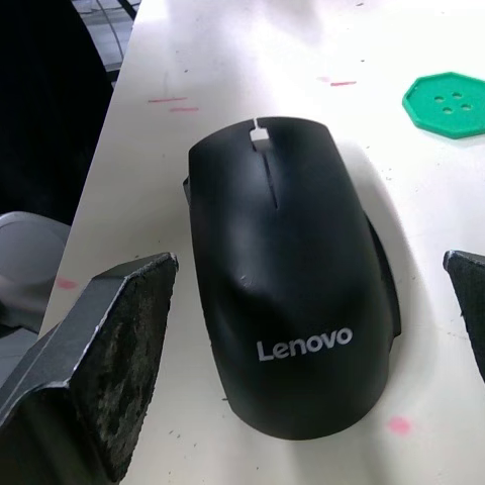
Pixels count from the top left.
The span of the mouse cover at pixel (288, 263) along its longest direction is 112mm.
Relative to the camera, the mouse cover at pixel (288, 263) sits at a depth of 117mm.
